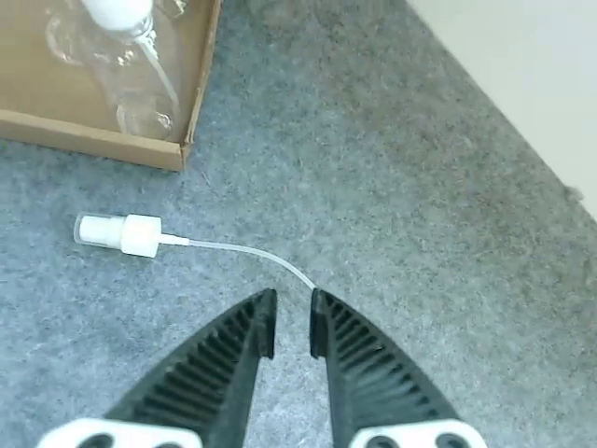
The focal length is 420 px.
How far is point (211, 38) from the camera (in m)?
0.236
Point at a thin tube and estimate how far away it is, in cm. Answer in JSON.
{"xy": [206, 245], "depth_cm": 25.5}
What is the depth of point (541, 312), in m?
0.311
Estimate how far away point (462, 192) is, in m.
0.310
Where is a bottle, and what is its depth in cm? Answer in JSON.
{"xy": [127, 37], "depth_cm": 16.6}
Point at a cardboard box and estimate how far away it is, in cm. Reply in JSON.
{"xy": [52, 103], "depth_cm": 24.4}
